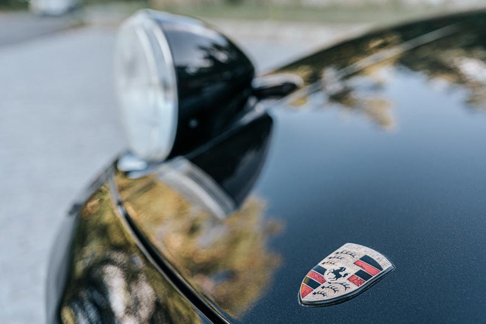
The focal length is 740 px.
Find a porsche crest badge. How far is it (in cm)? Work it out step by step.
Location: (342, 275)
Endpoints: (299, 296), (384, 256)
Apparent size = √((384 - 299)² + (296 - 256)²) = 94 px
Real size ≈ 5.6 cm
Depth = focal length · real size / apparent size = 740 · 5.6 / 94 = 44.1 cm
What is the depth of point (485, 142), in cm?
50.9
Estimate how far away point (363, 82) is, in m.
0.64
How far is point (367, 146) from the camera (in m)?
0.55
